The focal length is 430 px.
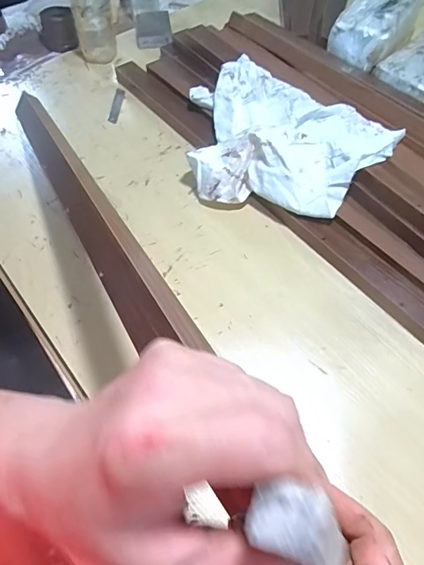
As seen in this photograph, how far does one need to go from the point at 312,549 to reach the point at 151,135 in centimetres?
69.6

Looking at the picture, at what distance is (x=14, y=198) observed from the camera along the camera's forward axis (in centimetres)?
65.1

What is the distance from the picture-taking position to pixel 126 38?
35.73 inches

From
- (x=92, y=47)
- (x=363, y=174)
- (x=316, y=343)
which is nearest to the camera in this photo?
(x=316, y=343)

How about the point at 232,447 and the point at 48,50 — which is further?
the point at 48,50

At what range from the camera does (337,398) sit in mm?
476

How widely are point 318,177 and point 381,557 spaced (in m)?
0.48

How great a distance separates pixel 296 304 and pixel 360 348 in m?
0.09

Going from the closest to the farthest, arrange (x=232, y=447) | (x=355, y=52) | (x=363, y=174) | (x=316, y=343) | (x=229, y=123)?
(x=232, y=447), (x=316, y=343), (x=363, y=174), (x=229, y=123), (x=355, y=52)

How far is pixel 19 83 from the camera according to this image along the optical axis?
815 millimetres

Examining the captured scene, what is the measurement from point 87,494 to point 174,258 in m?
0.45

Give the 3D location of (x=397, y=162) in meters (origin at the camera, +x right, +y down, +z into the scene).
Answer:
(0.254, -0.165, 0.586)

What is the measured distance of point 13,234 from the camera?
2.003 feet

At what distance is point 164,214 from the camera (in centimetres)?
62.2

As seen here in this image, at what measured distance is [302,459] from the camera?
14.2 cm

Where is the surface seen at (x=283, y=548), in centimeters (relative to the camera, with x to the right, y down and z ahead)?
(2.2, 8.0, 12.8)

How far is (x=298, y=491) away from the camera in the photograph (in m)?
0.14

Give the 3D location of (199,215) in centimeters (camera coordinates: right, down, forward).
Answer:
(-1.9, -9.8, 62.8)

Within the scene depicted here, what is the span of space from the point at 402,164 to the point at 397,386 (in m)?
0.30

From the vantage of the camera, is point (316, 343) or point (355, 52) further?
point (355, 52)

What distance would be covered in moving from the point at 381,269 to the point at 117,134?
1.607 ft

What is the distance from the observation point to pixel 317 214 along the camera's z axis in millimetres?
568

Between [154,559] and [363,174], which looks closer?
[154,559]
